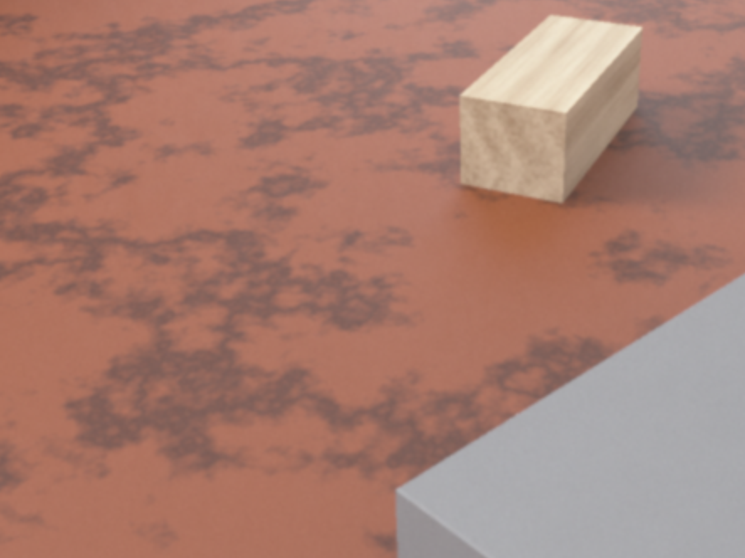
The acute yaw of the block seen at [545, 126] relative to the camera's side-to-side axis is 63°.
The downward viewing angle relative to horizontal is 31°.
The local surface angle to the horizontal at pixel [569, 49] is 0°.
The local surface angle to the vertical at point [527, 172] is 0°.
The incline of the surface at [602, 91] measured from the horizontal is 90°.
